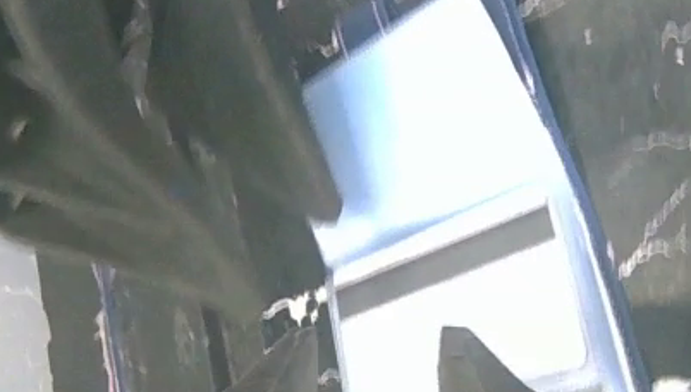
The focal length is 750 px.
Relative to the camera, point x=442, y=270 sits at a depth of 23.7 cm.
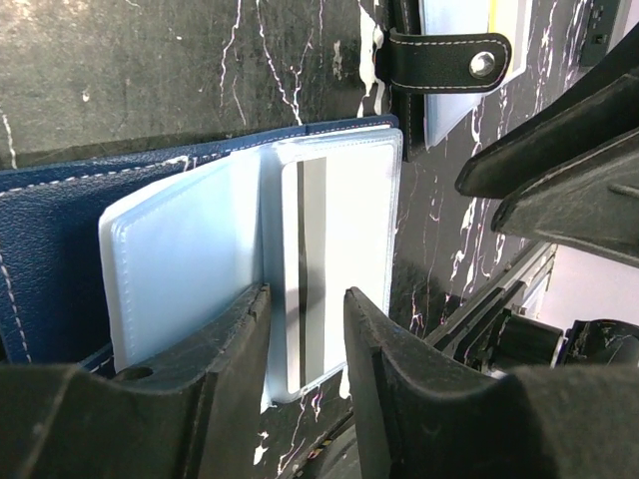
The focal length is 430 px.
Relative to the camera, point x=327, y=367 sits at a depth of 17.1 cm.
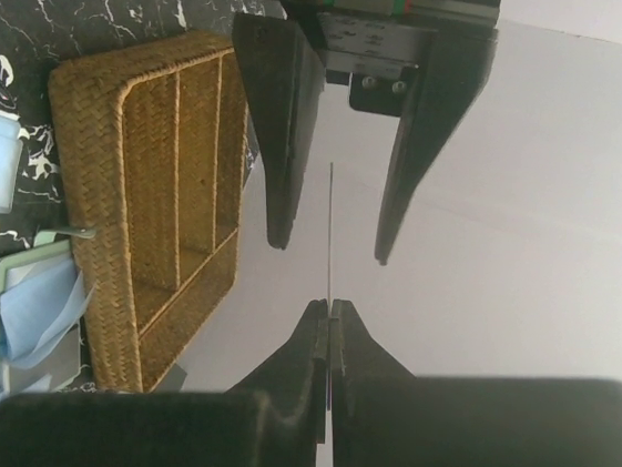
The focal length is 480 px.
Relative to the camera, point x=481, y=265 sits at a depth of 77.2 cm.
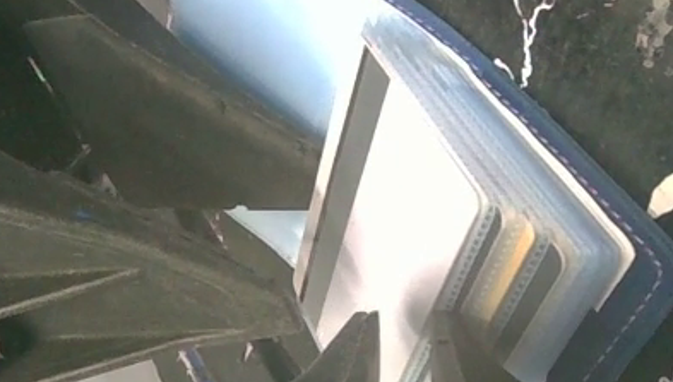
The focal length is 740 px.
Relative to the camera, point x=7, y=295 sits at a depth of 16.9 cm.
